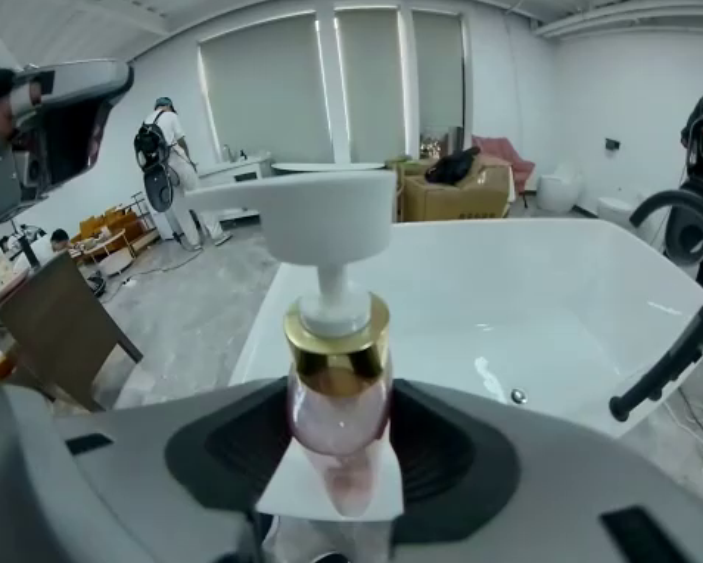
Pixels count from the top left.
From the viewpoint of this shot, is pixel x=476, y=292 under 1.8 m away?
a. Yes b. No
a.
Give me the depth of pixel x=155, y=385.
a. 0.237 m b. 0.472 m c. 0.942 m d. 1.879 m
c.
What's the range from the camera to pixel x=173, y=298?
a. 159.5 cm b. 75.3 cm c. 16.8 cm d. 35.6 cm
a.
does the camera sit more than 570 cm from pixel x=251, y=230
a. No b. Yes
a.
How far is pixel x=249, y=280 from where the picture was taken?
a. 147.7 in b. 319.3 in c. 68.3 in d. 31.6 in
c.
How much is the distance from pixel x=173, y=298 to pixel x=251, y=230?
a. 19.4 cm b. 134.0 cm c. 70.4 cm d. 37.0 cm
b.
